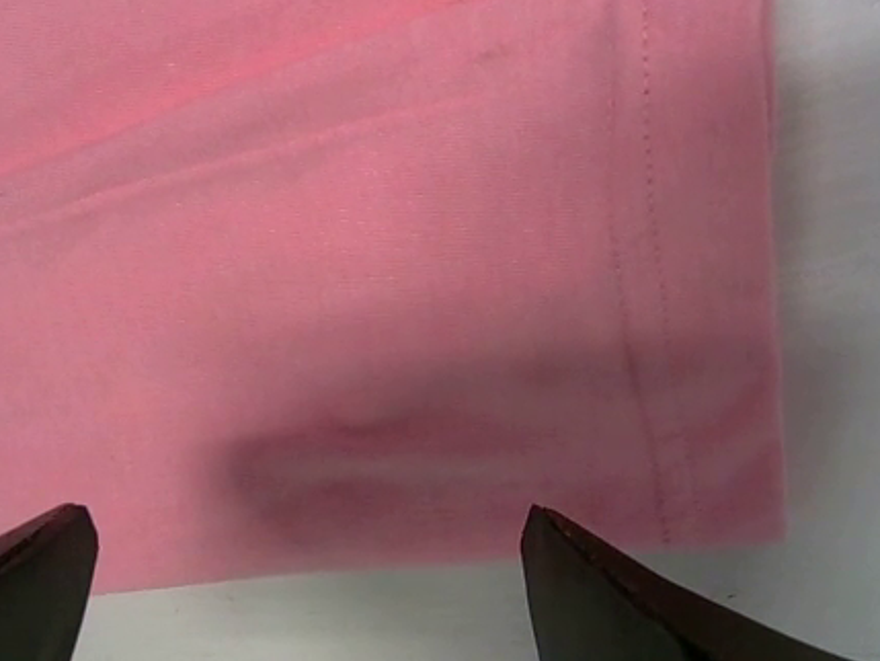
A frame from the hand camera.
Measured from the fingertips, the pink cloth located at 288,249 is 0.060 m away.
